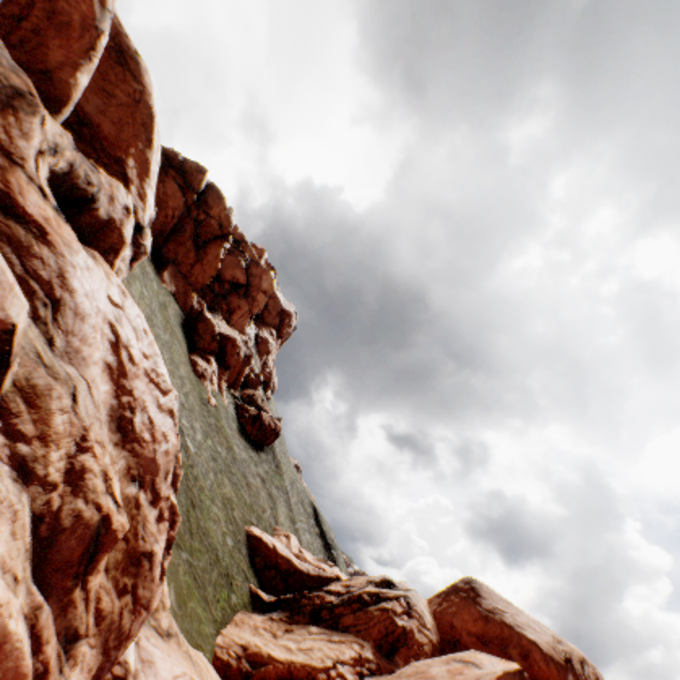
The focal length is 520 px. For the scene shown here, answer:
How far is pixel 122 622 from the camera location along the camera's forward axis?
516cm

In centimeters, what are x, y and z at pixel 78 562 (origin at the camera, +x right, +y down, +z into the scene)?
(-233, 198, 431)

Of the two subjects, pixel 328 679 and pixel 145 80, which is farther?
pixel 328 679

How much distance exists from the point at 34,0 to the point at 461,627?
3989 centimetres

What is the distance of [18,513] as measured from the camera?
3492 mm

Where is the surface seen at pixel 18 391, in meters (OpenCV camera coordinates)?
(-2.40, 0.40, 3.78)

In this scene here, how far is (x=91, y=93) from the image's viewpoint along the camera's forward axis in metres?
8.32

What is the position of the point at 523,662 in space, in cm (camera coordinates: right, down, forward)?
(1237, 2192, 3280)

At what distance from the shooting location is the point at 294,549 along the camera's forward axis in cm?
4965

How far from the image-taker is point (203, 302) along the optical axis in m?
60.7

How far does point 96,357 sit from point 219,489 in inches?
1672

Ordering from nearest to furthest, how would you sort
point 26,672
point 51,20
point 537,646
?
1. point 26,672
2. point 51,20
3. point 537,646

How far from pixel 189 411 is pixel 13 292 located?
4411 cm

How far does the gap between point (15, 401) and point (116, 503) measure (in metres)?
1.55

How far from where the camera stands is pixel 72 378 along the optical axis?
14.7 ft

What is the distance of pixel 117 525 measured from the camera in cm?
472

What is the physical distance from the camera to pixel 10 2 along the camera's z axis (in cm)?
582

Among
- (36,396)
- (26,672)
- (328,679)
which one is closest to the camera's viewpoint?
(26,672)

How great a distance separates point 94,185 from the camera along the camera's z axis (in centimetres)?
593

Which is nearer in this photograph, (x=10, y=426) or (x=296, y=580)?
(x=10, y=426)

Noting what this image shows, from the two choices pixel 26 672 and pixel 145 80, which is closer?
pixel 26 672

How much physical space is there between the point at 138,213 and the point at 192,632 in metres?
27.3

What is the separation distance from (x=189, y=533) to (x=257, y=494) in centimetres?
1940
